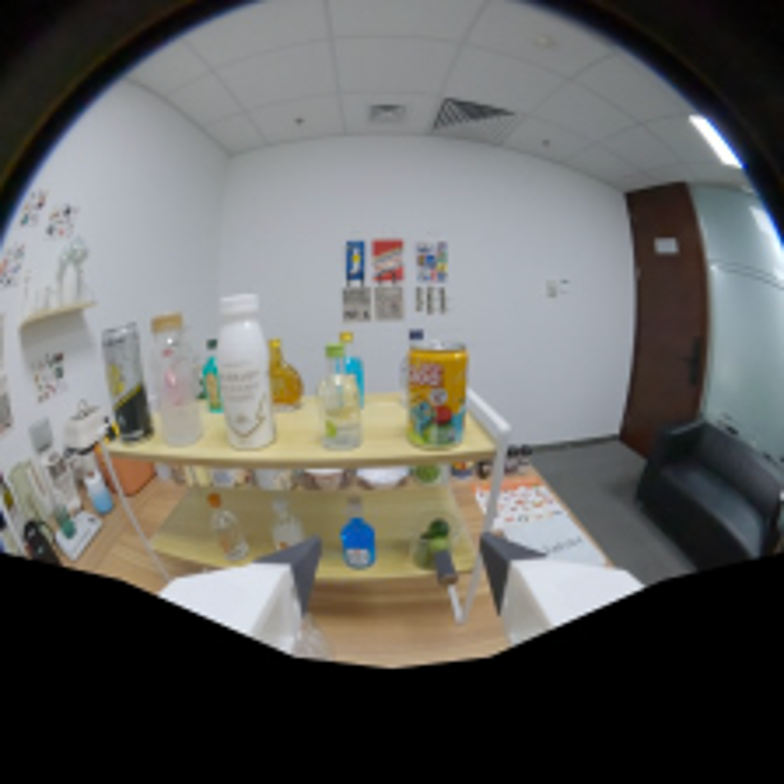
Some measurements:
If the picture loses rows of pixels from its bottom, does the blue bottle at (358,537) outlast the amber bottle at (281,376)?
No
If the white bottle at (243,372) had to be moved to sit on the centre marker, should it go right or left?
Right
